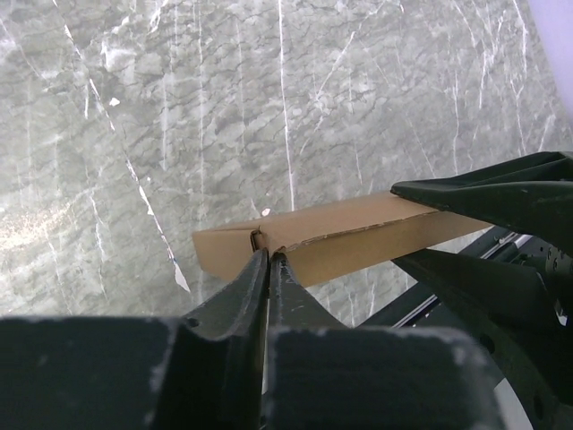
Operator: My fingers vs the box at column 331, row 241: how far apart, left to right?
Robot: Estimate: 28mm to the right.
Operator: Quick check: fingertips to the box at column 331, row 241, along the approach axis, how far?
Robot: Around 16mm to go.
